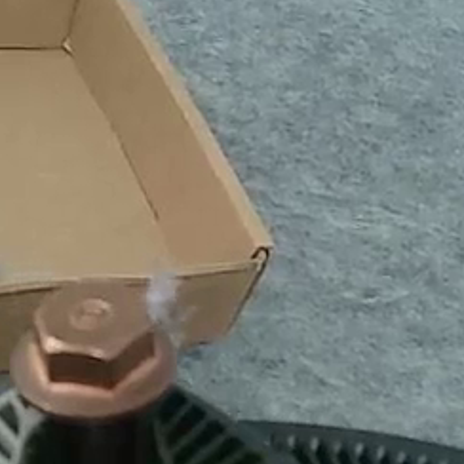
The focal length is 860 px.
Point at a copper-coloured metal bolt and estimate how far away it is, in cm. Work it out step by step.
Position in the image: (94, 360)
Endpoints: (92, 284), (92, 421)
Span in pixels = 421 − 284 = 137 px
Physical span ≈ 1.9 cm
Depth = focal length × physical span ÷ span in pixels = 860 × 1.9 ÷ 137 = 11.9 cm
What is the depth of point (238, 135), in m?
0.345
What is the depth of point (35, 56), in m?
0.318
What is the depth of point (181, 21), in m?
0.398
